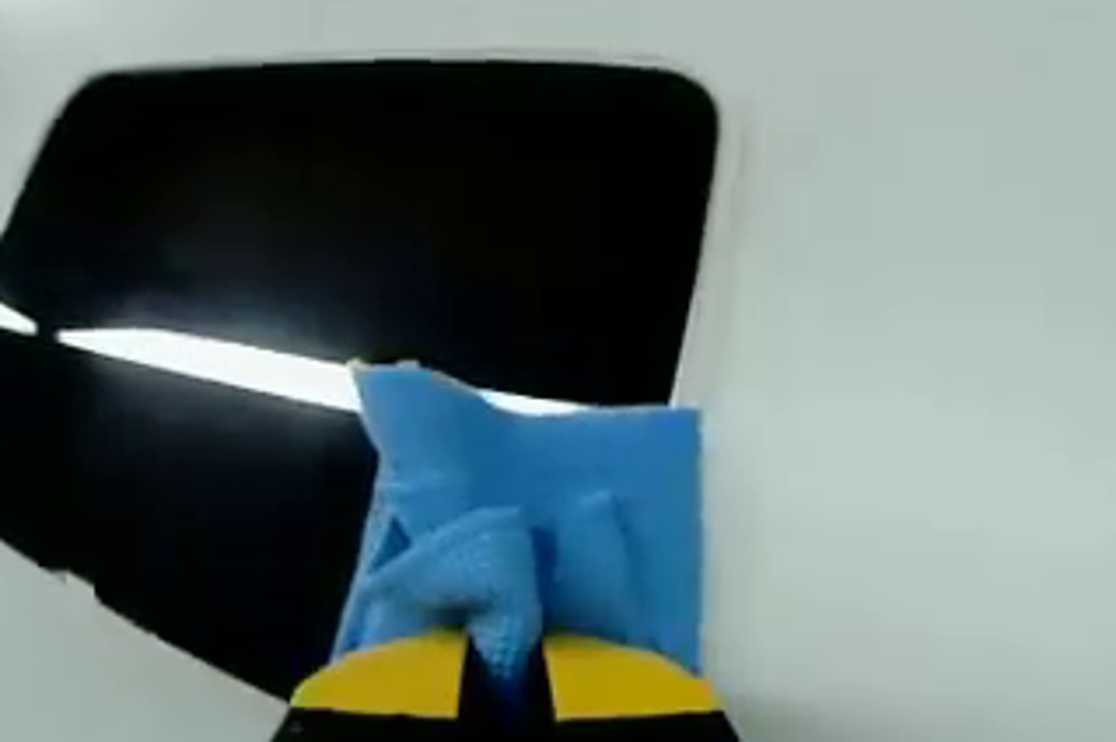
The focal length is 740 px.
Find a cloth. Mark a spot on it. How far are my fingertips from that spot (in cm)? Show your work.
Where the fingertips would meet: pixel (528, 603), depth ≈ 12.8 cm
Cloth: pixel (512, 530), depth ≈ 10.8 cm
Ahead = object depth - fingertip depth = 10.8 - 12.8 = -2.0 cm
Right of the fingertips ≈ -0.4 cm
Down from the fingertips ≈ -2.1 cm
Straight-line distance = √(ahead² + right² + down²) = √((-2.0)² + (-0.4)² + (-2.1)²) = 2.9 cm
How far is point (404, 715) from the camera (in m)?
0.08
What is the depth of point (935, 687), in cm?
10.6
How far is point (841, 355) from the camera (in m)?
0.14
